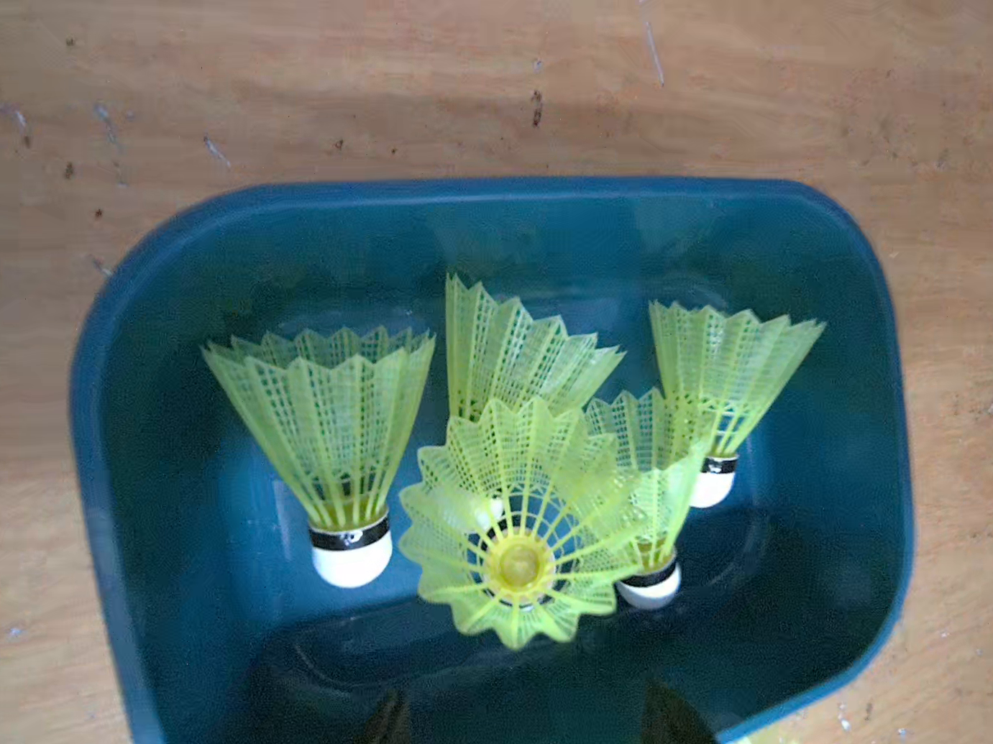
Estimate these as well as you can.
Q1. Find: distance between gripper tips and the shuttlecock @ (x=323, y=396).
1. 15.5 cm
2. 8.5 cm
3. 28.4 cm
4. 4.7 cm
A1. 2. 8.5 cm

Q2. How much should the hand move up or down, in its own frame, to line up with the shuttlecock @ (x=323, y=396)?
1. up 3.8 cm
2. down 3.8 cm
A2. 1. up 3.8 cm

